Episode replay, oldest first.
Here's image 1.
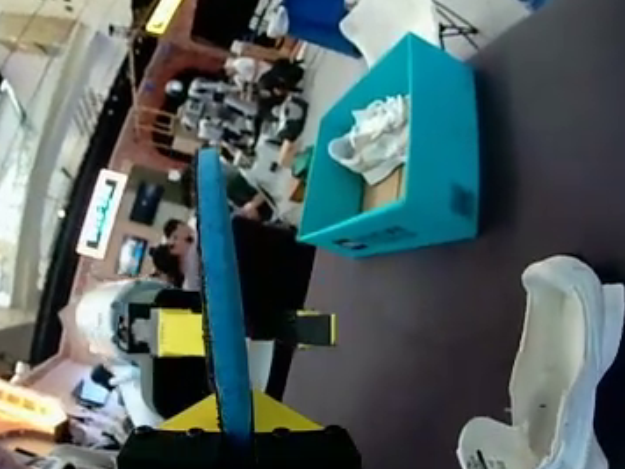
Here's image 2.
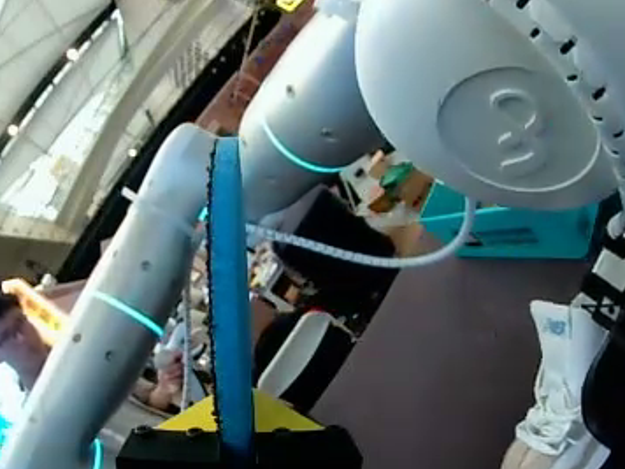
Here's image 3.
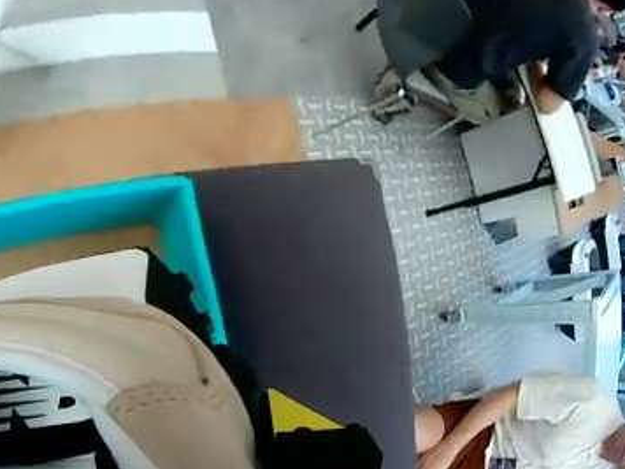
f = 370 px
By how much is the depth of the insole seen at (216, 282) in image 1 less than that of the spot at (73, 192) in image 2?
5.88 meters
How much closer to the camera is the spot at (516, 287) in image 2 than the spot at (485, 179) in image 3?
1.33 meters
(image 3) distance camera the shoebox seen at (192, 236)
Around 0.25 meters
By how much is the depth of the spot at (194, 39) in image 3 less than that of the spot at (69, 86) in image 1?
3.94 meters
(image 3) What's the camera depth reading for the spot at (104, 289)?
Around 0.10 meters
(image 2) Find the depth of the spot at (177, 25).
Around 5.53 meters
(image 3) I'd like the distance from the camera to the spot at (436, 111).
Around 1.96 meters
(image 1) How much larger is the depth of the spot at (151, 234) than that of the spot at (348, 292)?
Around 5.79 meters
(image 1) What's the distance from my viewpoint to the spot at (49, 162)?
Around 5.39 meters
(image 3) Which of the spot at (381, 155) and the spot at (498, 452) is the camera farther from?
The spot at (381, 155)
